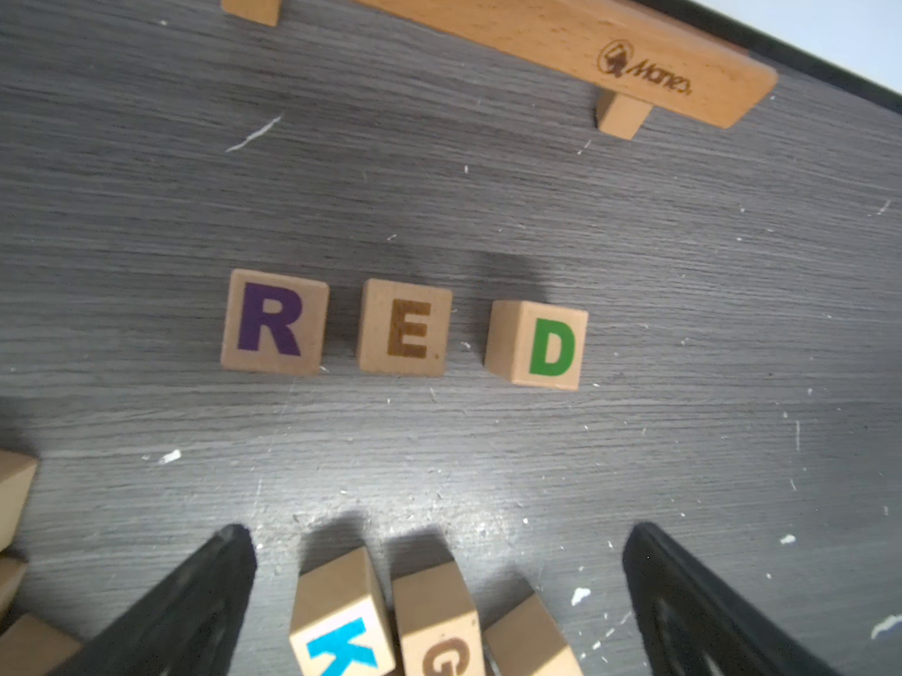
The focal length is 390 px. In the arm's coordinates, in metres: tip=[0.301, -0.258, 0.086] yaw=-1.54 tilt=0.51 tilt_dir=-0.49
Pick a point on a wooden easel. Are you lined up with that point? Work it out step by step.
Wooden easel: at (558, 45)
Going straight down, the gripper lands at: (385, 452)
Offset right in the picture ≈ 0.048 m
Offset up in the picture ≈ 0.132 m
Picture right, in the arm's axes = (cos(yaw), sin(yaw)) = (cos(-1.54), sin(-1.54)) = (0.031, -1.000)
Picture up, in the arm's axes = (-sin(yaw), cos(yaw)) = (1.000, 0.031)
Move = offset right * picture right + offset up * picture up = 0.048 * (0.031, -1.000) + 0.132 * (1.000, 0.031) = (0.133, -0.044) m
New position = tip + move = (0.301, -0.258) + (0.133, -0.044) = (0.434, -0.302) m
Length of the move = sqrt(0.133^2 + (-0.044)^2) = 0.140 m
Lined up (within 0.02 m)? 0.140 >= 0.02, so no
